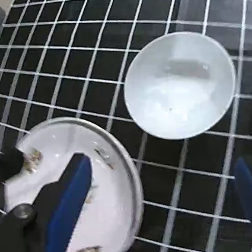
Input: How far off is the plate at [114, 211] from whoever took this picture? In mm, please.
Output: 307mm
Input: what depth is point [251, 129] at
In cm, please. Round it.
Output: 27cm
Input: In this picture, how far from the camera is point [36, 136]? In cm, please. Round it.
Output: 33cm
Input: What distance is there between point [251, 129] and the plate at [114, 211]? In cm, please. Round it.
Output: 18cm
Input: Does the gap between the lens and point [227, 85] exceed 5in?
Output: yes
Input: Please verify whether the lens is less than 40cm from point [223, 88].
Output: yes
